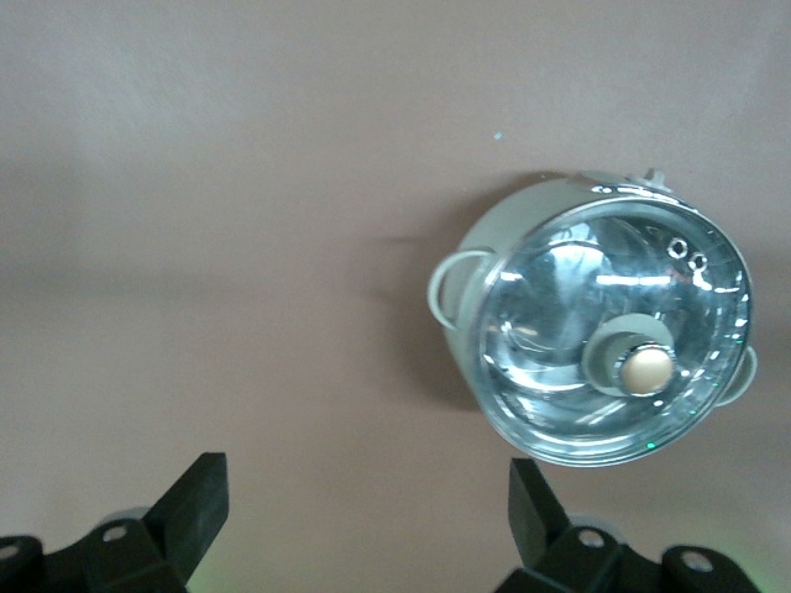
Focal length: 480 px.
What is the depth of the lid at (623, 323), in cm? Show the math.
Actual size ~ 23.2 cm
Opposite edges: (478, 396), (742, 264)
Size in the image = sqrt((742 - 478)**2 + (396 - 264)**2) = 295 px
Depth = focal length * actual size / size in the image = 480 * 23.2 / 295 = 37.7 cm
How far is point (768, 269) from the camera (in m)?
0.526
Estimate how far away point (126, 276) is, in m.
0.489
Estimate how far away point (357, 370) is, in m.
0.538
